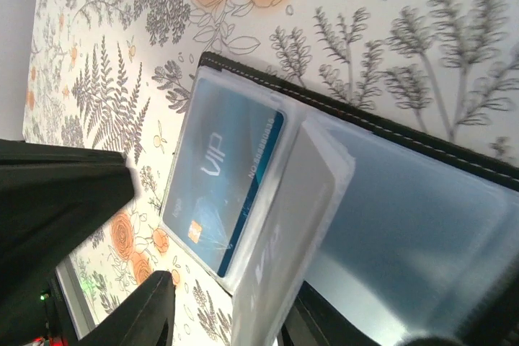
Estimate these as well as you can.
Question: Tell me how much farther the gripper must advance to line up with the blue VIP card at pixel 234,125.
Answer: Still 7.1 cm.

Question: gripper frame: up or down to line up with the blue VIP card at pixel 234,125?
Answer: Move the gripper up.

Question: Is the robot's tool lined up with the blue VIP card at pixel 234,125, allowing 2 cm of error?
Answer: no

